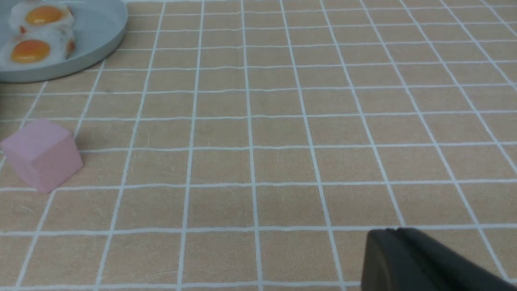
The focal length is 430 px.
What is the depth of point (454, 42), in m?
0.44
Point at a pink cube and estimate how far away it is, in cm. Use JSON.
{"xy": [40, 149], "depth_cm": 28.9}
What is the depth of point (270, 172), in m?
0.32
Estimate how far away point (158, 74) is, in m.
0.41
